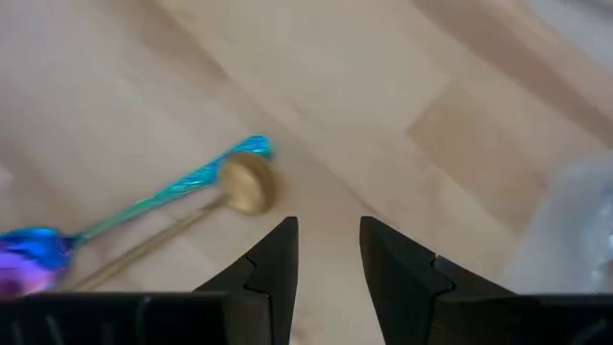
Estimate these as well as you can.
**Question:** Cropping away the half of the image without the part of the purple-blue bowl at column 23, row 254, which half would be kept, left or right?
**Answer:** left

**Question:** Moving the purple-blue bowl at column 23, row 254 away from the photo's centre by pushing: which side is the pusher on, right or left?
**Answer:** right

